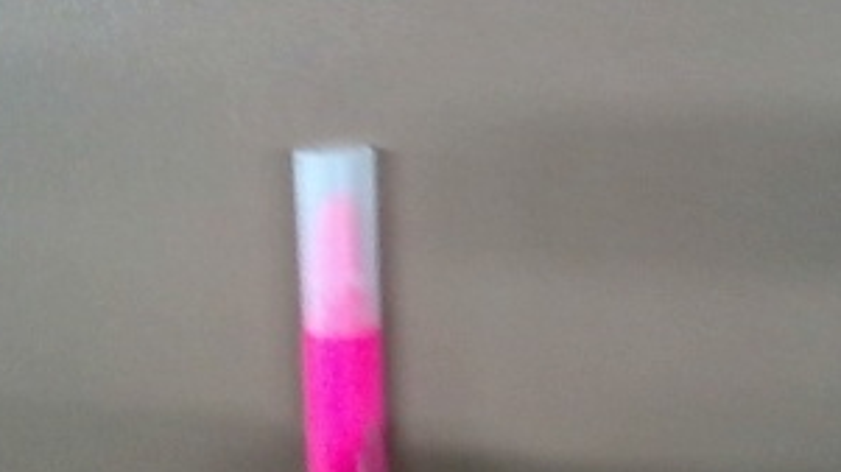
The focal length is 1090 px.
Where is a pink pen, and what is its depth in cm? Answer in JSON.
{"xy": [333, 177], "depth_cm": 20.6}
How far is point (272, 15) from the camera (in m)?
0.207
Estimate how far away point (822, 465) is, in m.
0.214
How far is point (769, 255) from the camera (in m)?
0.208
